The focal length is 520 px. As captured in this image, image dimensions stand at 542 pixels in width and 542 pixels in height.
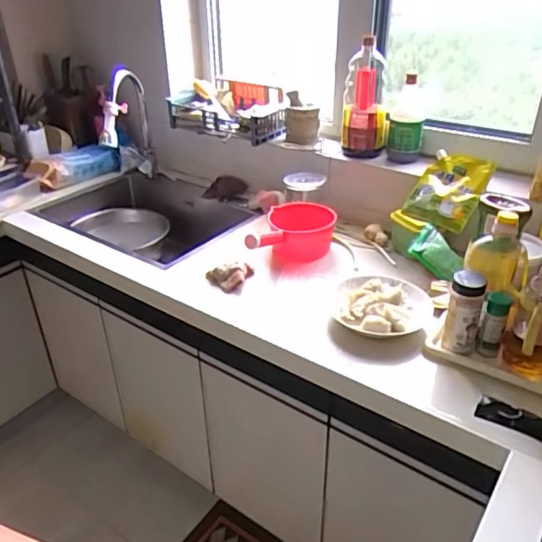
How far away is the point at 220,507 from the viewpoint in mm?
1591

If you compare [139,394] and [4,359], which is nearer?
[139,394]

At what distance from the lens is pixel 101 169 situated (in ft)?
6.213

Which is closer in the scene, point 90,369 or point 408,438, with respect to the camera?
point 408,438

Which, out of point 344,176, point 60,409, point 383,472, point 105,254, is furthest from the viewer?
point 60,409

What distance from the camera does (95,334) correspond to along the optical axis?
1594 millimetres

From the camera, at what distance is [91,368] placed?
167.8cm

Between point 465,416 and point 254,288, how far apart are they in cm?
56.4

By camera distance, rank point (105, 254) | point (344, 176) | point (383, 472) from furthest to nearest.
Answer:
point (344, 176) > point (105, 254) > point (383, 472)

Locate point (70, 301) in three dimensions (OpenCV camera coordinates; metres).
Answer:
(-0.619, 0.095, 1.612)

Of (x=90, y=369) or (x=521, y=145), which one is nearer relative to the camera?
(x=521, y=145)

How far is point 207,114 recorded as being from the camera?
168.9 centimetres

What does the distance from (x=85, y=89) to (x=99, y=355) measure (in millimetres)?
957

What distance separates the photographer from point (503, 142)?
1340 mm

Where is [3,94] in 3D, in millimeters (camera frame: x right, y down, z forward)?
(-886, -585, 1733)

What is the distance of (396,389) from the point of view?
90.8cm

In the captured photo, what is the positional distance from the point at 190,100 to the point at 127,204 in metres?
0.427

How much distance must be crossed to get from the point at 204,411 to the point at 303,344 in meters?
0.516

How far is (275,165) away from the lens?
1.625m

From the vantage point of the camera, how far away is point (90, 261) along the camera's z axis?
1.360 m

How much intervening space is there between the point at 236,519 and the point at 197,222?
0.915 m

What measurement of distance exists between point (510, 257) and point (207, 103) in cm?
114.2

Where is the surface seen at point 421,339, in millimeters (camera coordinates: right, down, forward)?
(286, 131, 993)
